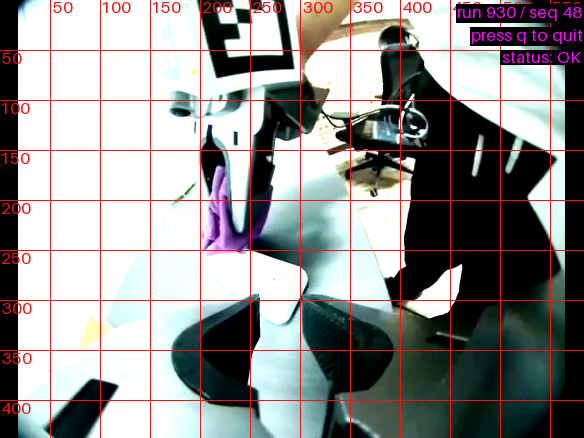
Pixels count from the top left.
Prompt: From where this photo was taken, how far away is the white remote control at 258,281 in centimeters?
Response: around 13.3 cm

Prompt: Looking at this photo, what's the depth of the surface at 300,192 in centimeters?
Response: around 23.3 cm

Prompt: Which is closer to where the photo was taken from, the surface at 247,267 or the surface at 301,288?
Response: the surface at 301,288

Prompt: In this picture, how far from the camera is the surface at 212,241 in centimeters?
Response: around 13.9 cm

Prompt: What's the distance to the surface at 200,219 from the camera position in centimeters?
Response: around 33.7 cm

